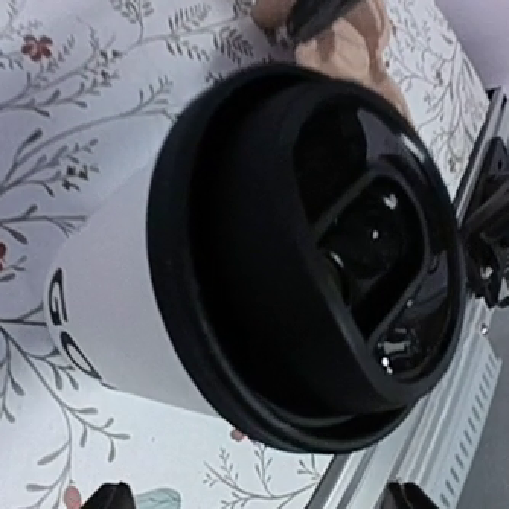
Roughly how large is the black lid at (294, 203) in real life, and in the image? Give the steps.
Actual size ≈ 8.0 cm
Edges: (267, 66), (344, 450)
Apparent size = √((344 − 267)² + (450 − 66)²) = 392 px
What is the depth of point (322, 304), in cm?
8.0
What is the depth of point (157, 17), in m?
0.234
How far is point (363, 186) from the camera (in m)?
0.102
